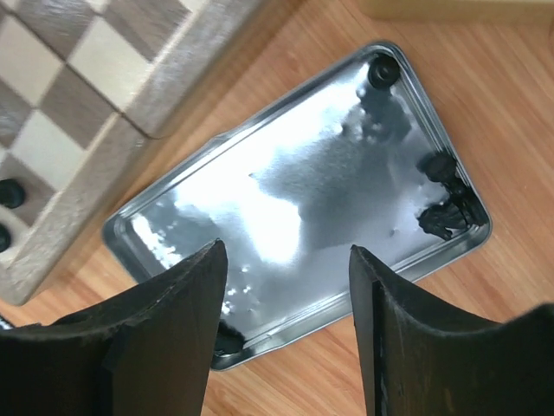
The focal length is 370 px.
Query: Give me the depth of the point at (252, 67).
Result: Around 191 mm
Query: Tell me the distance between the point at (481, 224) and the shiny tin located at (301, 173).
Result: Around 98 mm
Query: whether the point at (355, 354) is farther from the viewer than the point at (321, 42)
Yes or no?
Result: Yes
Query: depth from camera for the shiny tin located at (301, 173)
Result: Around 203 mm
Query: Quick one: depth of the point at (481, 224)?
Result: Around 185 mm
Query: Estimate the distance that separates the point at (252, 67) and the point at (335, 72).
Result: Around 43 mm
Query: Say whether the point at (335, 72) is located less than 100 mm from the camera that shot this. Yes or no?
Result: No
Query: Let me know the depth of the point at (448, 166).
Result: Around 179 mm
